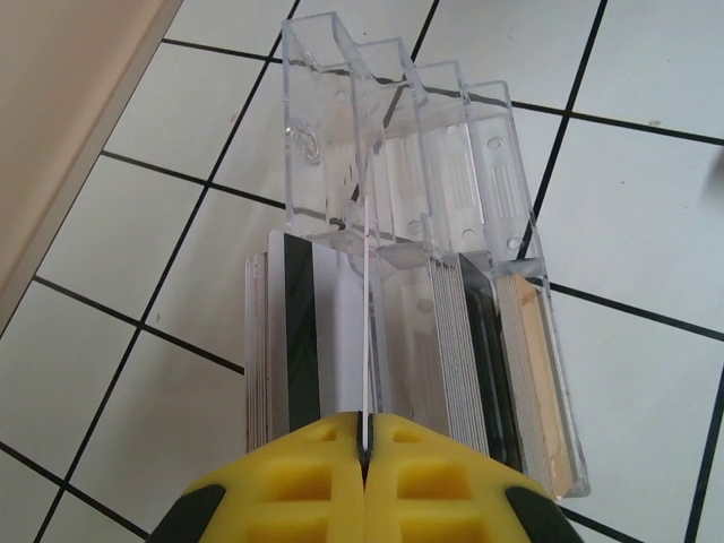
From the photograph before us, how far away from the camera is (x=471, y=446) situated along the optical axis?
14.4 centimetres

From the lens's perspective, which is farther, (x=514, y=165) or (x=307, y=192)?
(x=307, y=192)

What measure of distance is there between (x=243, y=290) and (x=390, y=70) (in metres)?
0.166

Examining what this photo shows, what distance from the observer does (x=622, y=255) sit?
0.734 feet

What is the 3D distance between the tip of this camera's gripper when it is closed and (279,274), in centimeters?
6.2

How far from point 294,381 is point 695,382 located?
187 mm

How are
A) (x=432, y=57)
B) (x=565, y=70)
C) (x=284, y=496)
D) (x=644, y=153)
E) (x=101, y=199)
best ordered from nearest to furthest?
(x=284, y=496) < (x=644, y=153) < (x=565, y=70) < (x=432, y=57) < (x=101, y=199)

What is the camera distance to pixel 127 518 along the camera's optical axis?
24.4 cm

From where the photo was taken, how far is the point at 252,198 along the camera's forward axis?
0.928 feet

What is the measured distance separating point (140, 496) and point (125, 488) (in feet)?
0.037

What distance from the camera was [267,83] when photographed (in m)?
0.306

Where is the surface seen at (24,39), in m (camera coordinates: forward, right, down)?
(0.293, -0.221, -0.155)

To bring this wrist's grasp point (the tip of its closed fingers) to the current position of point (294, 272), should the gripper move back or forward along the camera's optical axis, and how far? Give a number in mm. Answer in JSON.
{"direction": "forward", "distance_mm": 47}

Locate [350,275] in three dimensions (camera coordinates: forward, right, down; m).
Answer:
(0.159, -0.003, 0.000)

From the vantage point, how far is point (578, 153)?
243 millimetres

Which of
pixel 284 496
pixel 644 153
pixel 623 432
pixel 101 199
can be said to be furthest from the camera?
pixel 101 199

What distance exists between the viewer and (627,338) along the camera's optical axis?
21.3 cm

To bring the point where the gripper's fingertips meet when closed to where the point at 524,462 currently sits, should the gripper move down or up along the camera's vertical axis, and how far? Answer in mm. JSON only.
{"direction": "down", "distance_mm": 33}

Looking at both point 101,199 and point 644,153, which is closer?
point 644,153

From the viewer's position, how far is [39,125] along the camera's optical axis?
315 mm

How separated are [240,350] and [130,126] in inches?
7.60

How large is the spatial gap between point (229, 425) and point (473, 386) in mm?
153

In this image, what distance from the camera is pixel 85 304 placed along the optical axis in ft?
0.951

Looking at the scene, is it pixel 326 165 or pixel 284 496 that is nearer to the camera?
pixel 284 496

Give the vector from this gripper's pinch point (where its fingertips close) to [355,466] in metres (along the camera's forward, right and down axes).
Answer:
(-0.025, -0.002, -0.004)

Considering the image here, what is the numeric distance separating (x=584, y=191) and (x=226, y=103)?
0.236 meters

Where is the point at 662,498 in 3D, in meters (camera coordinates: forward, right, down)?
(0.193, 0.132, 0.098)
